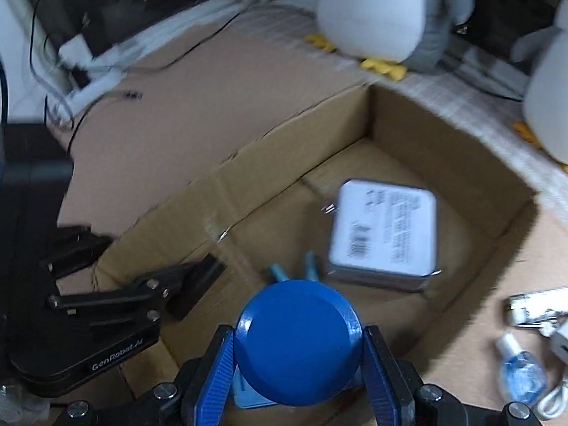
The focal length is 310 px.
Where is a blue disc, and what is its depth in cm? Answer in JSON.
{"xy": [296, 335], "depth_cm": 11.0}
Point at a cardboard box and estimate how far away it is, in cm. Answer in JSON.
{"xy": [255, 212], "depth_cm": 24.2}
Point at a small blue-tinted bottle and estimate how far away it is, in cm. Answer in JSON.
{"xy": [524, 381], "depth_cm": 16.0}
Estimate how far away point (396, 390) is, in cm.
7.9
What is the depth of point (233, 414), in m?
0.17
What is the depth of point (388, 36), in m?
0.28
